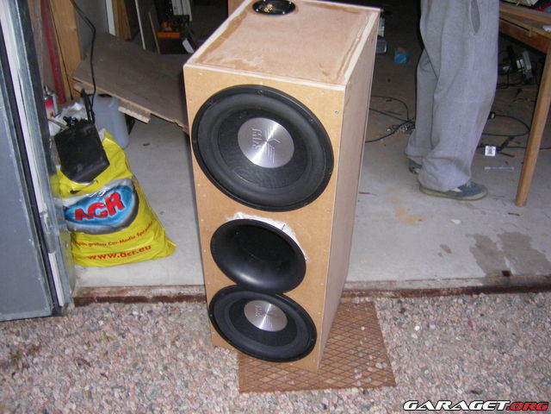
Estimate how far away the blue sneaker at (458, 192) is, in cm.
255.1
